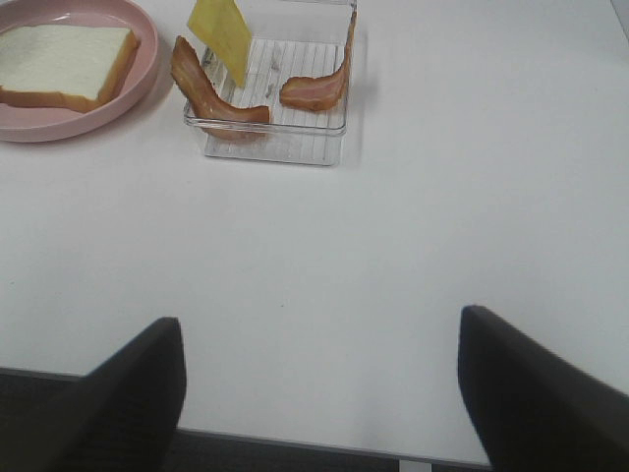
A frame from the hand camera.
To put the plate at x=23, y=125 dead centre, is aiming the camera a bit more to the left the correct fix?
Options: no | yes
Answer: yes
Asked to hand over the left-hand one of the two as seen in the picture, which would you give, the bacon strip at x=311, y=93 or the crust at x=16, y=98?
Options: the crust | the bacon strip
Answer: the crust
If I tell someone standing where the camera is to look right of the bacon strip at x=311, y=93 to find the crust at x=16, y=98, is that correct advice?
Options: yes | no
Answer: no
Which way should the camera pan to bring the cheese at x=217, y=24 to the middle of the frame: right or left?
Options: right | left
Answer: left
